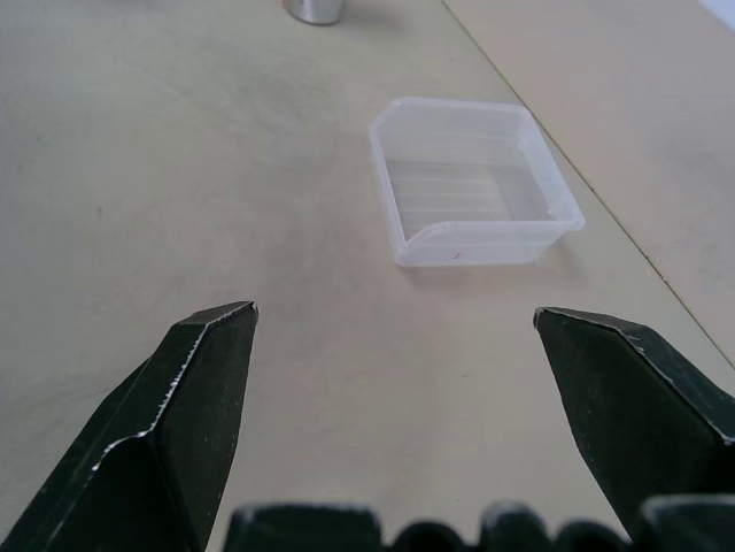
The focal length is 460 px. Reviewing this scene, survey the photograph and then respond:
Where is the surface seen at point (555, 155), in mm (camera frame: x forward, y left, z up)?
(349, -150, 92)

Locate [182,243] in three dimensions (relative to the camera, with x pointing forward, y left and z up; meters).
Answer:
(0.241, 0.096, 0.017)

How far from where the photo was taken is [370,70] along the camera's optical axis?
361mm

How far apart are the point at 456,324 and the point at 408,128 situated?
0.128 m

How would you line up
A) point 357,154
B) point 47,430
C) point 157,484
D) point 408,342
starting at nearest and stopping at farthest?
point 157,484 < point 47,430 < point 408,342 < point 357,154

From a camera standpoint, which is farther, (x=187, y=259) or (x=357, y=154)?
(x=357, y=154)

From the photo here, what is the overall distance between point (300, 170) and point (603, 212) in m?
0.217

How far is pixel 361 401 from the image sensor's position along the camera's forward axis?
211mm

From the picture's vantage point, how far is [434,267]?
0.869 feet

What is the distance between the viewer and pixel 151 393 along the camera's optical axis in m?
0.063

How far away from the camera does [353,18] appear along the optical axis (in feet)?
1.308

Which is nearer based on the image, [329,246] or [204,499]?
[204,499]

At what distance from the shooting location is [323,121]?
31.6cm

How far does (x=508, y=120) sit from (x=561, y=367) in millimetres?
237

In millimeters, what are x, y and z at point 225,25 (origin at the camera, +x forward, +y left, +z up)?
(355, 107, 197)

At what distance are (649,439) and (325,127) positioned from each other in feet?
0.936

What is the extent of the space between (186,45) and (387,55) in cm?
15.8

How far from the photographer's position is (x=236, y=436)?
0.087m

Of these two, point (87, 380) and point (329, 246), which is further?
point (329, 246)

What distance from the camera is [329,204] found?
276 millimetres

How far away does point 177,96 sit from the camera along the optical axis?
302mm

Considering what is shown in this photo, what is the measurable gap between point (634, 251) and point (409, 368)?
194 mm

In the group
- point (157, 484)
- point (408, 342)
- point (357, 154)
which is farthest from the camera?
point (357, 154)
